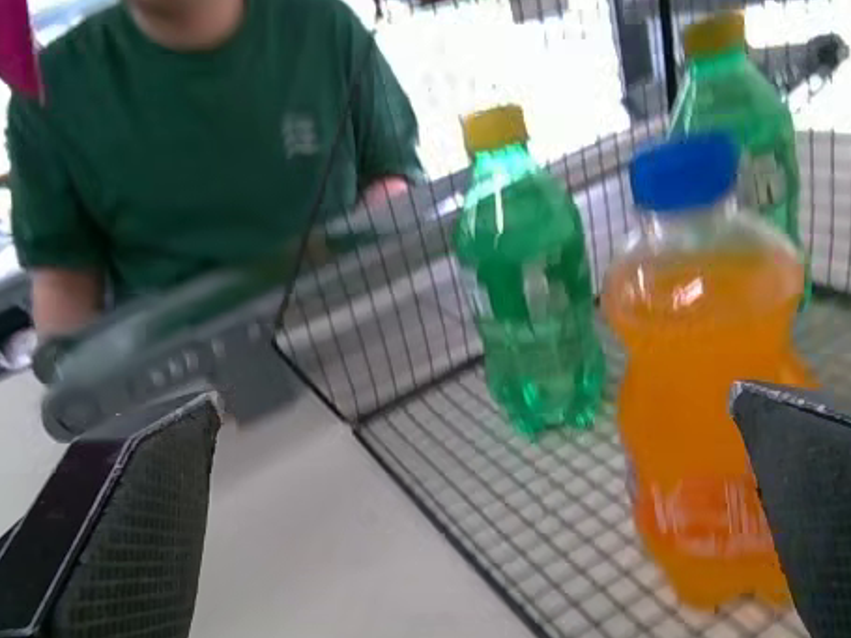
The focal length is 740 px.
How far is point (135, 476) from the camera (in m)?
0.073
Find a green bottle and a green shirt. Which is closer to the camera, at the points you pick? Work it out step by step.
Green bottle: at (520, 238), depth: about 32.4 cm
Green shirt: at (167, 167), depth: about 83.2 cm
Depths: 32.4 < 83.2
Closer: green bottle
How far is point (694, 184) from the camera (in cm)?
20.6
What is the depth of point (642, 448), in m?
0.240
